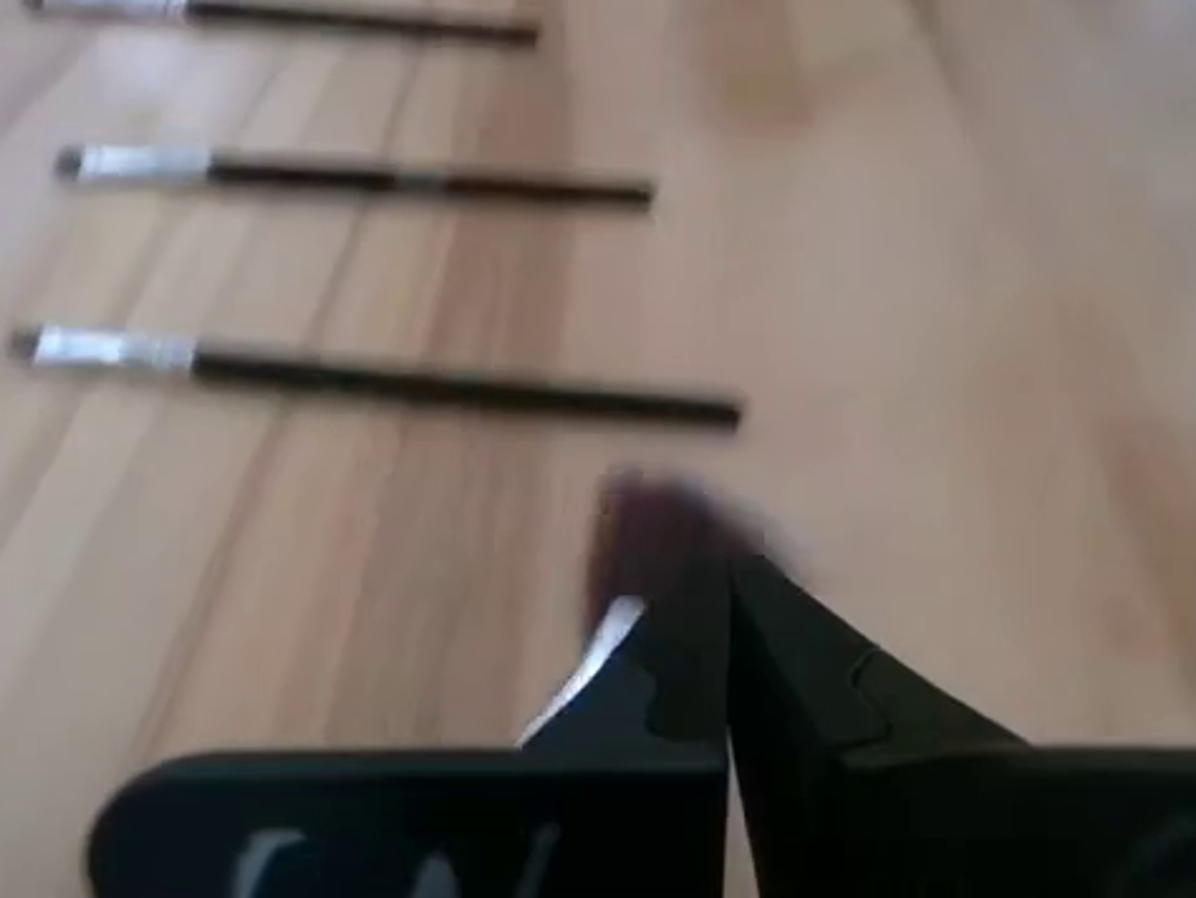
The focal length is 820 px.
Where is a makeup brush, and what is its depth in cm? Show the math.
Location: (92, 165)
Endpoints: (56, 162), (651, 189)
Span in the image = √((651 − 56)² + (189 − 162)²) = 596 px
Real span ≈ 14.2 cm
Depth = focal length × real span ÷ span in the image = 820 × 14.2 ÷ 596 = 19.5 cm
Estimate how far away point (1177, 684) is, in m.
0.13
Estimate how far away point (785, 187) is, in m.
0.21
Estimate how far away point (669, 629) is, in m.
0.08
